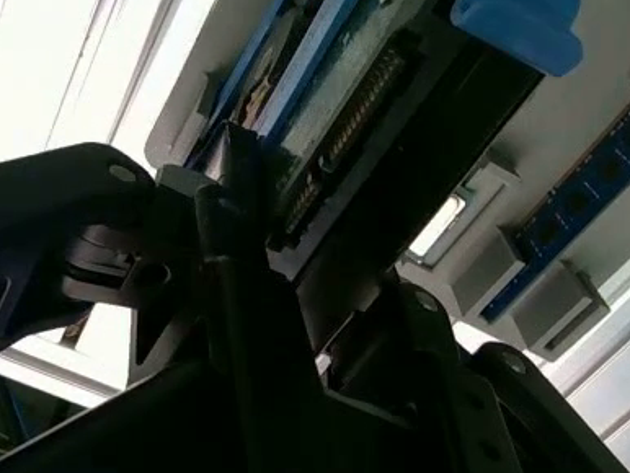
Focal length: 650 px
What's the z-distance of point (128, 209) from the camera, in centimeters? 10.4
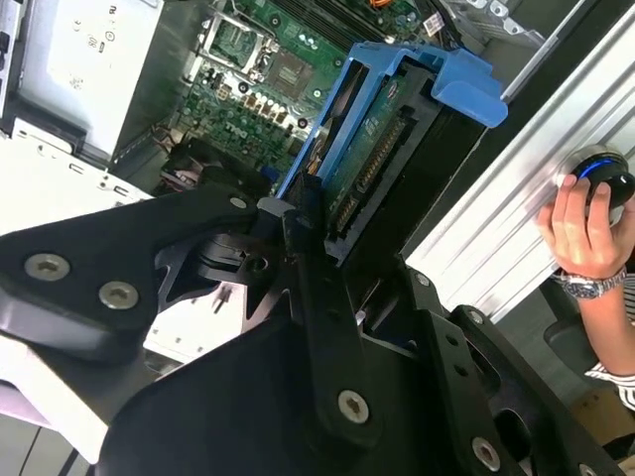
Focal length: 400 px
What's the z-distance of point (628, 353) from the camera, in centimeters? 59.6
